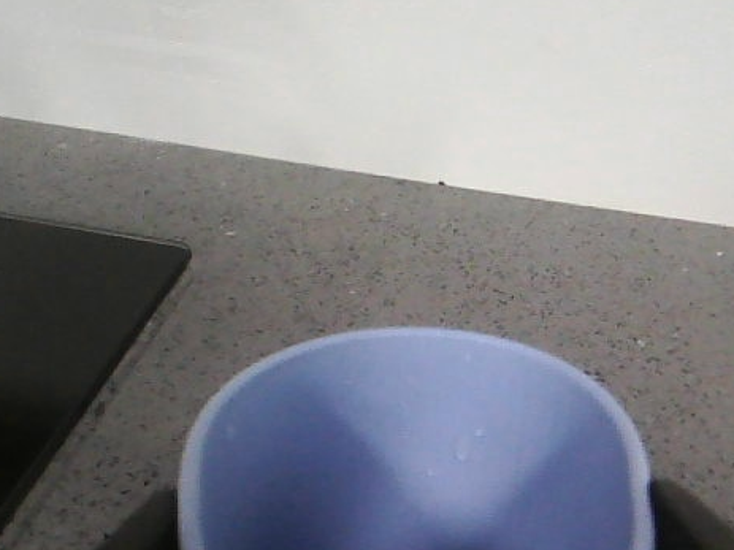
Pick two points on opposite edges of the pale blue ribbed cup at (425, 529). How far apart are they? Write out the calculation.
Real size ≈ 6.0 cm
Endpoints: (181, 529), (652, 529)
Size in the image = 652 − 181 = 471 px
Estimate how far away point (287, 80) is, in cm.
41.2
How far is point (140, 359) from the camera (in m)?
0.299
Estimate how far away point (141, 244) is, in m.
0.346
